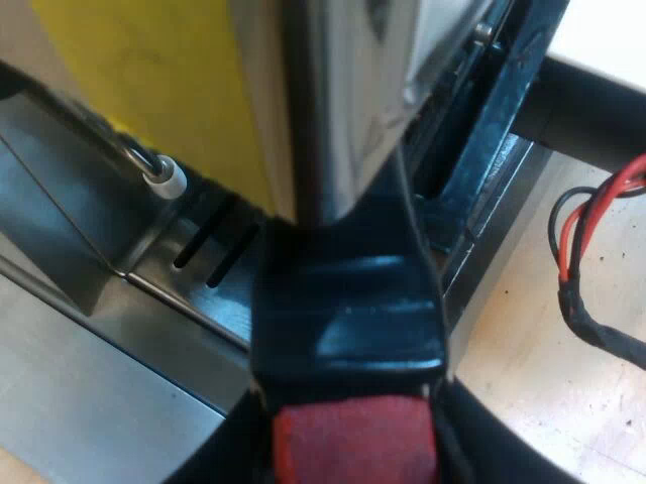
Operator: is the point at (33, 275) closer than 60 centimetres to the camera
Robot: Yes
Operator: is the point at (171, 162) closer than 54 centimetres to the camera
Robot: Yes
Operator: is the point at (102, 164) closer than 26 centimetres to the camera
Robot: Yes
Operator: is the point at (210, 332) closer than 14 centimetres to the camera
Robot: No
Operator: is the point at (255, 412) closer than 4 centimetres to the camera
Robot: No
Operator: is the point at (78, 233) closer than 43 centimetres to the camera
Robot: Yes
